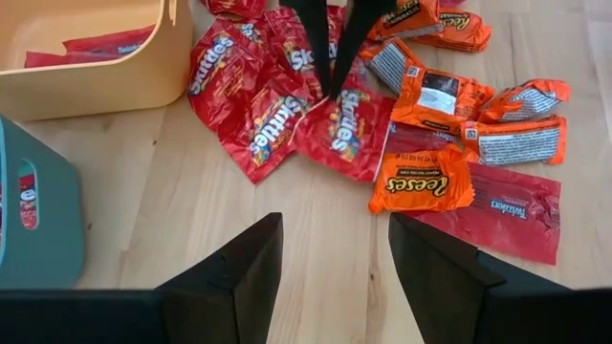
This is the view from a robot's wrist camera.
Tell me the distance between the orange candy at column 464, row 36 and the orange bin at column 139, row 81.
about 27.3 cm
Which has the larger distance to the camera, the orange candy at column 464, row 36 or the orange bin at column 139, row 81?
the orange candy
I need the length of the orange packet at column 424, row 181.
about 6.5 cm
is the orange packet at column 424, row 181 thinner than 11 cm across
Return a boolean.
true
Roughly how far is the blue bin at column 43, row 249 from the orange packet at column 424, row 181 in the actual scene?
about 25.8 cm
